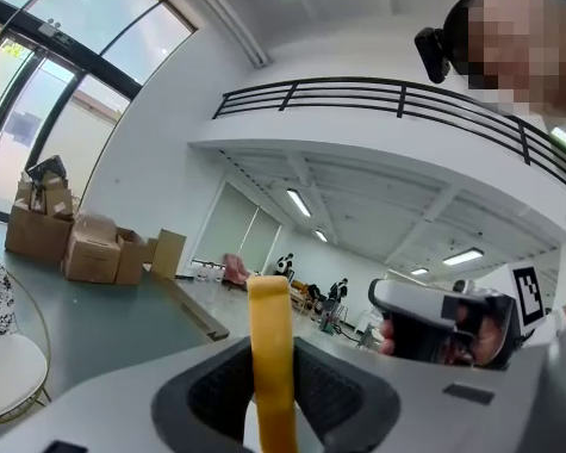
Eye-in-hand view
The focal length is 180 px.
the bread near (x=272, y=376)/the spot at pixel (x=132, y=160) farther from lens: The spot at pixel (x=132, y=160).
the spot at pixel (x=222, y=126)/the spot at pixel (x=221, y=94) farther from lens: The spot at pixel (x=221, y=94).
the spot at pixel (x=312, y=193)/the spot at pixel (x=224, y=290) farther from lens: The spot at pixel (x=224, y=290).
